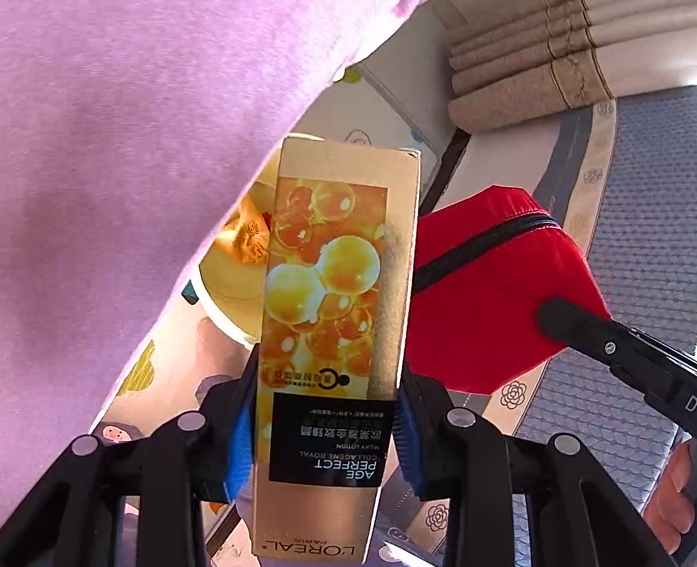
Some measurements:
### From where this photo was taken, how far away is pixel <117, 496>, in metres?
The depth is 0.063m.

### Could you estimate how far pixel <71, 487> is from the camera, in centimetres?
Its depth is about 5.2cm.

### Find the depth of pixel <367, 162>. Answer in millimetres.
Around 100mm.

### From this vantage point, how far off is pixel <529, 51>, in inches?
Maybe 23.6in.

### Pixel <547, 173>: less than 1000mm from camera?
Yep.

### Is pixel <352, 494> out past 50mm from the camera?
Yep.

